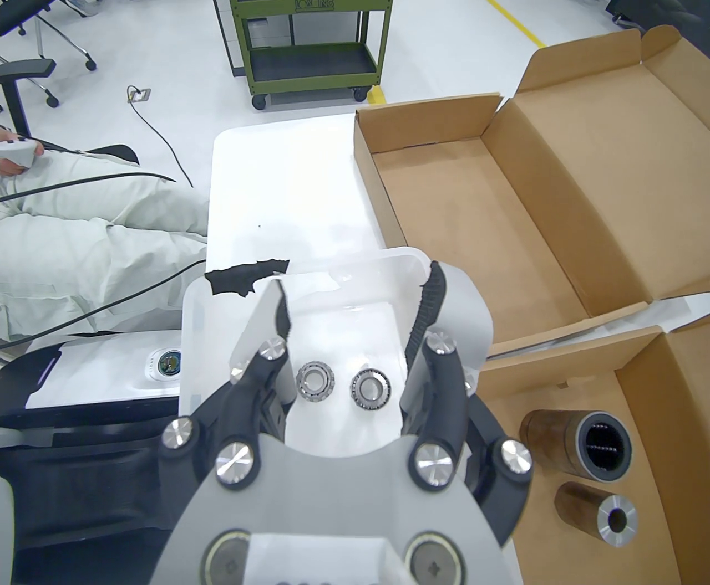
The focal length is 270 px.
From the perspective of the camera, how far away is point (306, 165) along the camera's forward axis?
383mm

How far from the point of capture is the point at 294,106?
137.2cm

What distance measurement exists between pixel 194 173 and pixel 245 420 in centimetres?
139.0

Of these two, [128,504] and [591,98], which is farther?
[128,504]

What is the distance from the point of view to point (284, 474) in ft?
0.18

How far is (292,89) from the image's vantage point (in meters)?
1.27

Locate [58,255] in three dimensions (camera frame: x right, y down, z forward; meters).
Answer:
(-0.486, -0.039, 0.413)

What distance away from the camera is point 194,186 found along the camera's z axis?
1.14 meters

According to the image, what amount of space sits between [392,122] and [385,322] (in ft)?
0.86

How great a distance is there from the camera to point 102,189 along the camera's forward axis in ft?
1.57

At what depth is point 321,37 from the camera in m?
1.35

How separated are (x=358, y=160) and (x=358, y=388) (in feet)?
0.98

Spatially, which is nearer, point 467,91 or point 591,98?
point 591,98

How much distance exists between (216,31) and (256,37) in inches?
29.33

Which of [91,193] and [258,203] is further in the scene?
[91,193]

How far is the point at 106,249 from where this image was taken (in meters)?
0.44

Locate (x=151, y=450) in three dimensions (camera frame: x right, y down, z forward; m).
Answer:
(-0.394, 0.345, 0.502)

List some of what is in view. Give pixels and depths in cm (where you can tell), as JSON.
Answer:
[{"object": "green cart", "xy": [311, 51], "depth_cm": 133.7}, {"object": "clear plastic tray", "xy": [343, 326]}, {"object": "large dark cylinder", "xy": [576, 444], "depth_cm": 17.6}]
